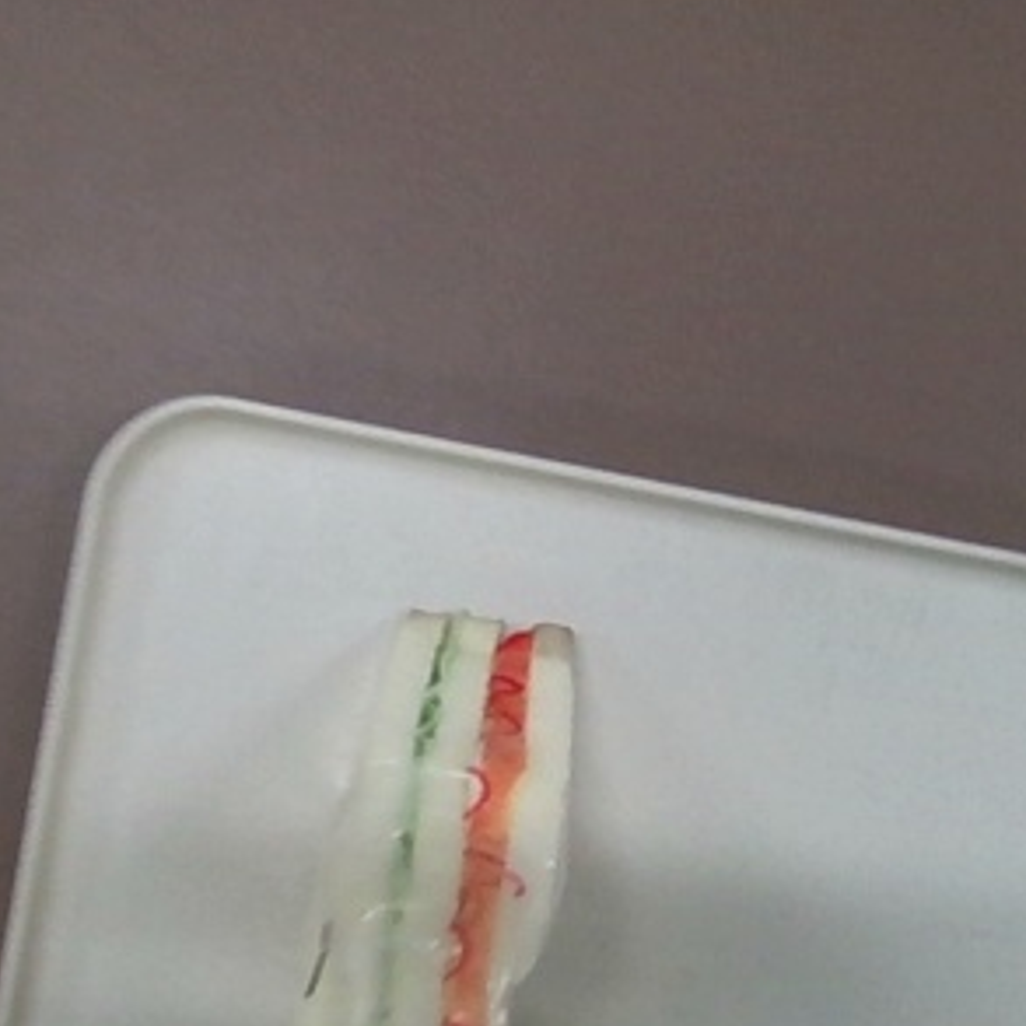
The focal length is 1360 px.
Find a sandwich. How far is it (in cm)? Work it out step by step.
Location: (446, 891)
Edges: (324, 861), (554, 909)
Size in the image = √((554 - 324)² + (909 - 861)²) = 235 px
True size ≈ 5.9 cm
Distance = focal length × true size / size in the image = 1360 × 5.9 / 235 = 34.1 cm
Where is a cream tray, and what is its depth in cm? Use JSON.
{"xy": [943, 856], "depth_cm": 38.2}
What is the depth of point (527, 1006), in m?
0.385
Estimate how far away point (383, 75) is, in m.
0.373
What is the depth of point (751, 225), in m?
0.375
